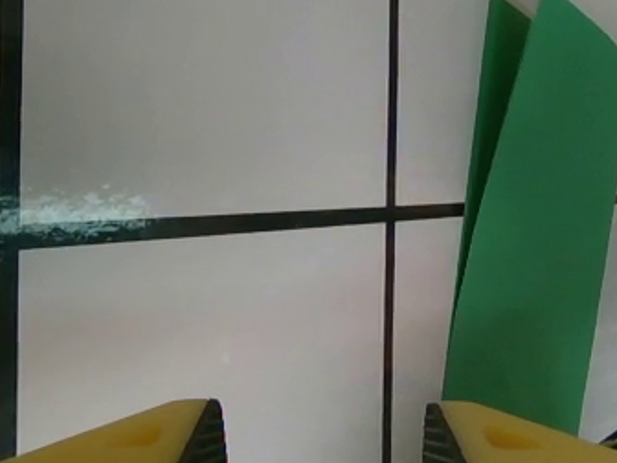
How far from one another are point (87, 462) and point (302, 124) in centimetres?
9.9

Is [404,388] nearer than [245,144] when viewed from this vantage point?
No

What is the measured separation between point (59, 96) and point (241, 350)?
0.063 meters

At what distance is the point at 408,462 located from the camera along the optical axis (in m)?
0.200

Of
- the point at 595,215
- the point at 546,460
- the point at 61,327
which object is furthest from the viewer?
the point at 595,215

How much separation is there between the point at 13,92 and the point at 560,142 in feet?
0.639

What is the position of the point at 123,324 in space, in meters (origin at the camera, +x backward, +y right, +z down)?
(-0.131, -0.033, 0.016)

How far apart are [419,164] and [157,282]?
0.287ft

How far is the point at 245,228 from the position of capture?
0.493 feet

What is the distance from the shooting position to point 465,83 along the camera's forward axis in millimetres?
209

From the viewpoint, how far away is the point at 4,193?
113 mm

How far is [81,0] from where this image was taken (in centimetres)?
11.9

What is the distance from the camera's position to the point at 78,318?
12.4 centimetres

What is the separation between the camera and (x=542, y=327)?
254 millimetres

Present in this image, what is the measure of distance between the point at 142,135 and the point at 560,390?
0.655 feet

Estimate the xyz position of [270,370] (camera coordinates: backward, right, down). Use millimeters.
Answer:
(-159, -8, 29)

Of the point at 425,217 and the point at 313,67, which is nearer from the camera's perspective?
the point at 313,67

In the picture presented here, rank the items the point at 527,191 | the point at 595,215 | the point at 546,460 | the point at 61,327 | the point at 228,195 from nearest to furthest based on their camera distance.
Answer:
the point at 546,460
the point at 61,327
the point at 228,195
the point at 527,191
the point at 595,215

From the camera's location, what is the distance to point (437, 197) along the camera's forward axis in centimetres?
20.2

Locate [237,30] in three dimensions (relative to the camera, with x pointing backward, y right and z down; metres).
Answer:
(-0.145, -0.014, -0.041)

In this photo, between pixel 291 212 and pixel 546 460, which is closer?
pixel 546 460

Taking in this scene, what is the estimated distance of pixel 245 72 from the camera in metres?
0.147
